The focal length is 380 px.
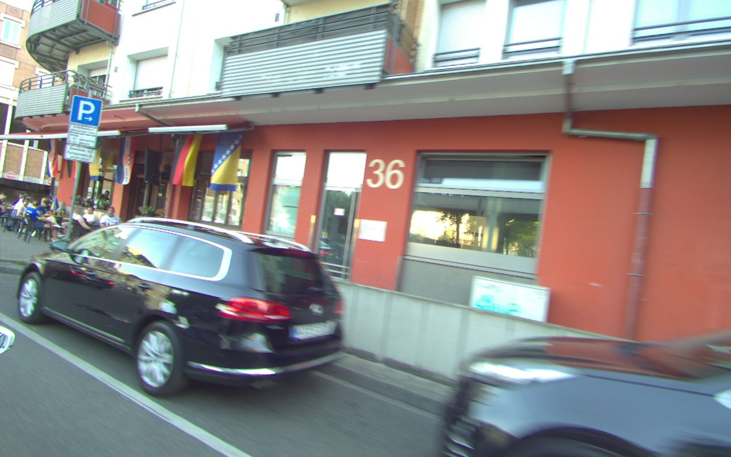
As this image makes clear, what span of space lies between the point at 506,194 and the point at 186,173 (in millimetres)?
8354

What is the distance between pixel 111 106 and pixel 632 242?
41.5ft

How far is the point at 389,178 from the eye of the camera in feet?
25.0

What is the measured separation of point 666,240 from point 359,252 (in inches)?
200

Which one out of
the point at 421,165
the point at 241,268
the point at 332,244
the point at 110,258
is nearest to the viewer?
the point at 241,268

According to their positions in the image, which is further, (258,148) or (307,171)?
(258,148)

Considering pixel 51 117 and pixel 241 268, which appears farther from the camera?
pixel 51 117

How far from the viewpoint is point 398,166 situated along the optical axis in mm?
7537

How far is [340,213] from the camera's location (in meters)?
8.32

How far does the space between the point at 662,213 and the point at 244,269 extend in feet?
19.1

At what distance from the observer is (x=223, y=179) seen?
973cm

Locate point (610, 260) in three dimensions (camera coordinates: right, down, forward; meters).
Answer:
(3.68, 0.31, 5.70)

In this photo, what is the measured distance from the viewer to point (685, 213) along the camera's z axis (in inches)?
209

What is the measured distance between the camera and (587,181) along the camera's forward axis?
19.4ft

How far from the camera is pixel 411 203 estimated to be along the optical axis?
746 centimetres

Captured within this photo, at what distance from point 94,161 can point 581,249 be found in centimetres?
991

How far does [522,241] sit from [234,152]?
717 centimetres

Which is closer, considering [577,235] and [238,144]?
[577,235]

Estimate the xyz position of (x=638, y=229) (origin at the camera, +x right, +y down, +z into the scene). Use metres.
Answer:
(4.02, -0.14, 5.57)

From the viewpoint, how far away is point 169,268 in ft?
11.8

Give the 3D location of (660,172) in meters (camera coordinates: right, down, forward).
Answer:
(4.27, -0.93, 5.48)

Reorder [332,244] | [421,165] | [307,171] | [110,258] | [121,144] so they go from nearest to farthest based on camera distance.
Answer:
[110,258] < [421,165] < [307,171] < [332,244] < [121,144]

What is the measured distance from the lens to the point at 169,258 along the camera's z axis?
3.70 m
